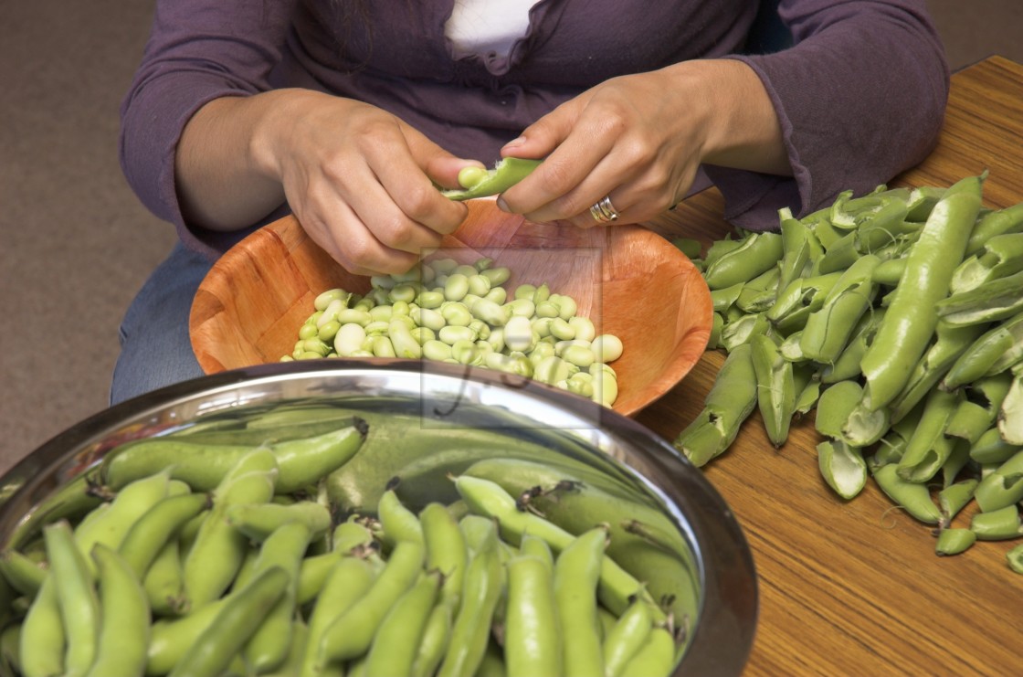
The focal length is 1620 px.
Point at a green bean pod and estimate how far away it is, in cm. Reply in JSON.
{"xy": [225, 456], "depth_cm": 73.5}
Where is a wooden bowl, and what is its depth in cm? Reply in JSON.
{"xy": [533, 253], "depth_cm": 98.8}
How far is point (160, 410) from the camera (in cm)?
75.0
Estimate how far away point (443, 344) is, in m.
0.92
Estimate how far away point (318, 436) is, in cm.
75.7
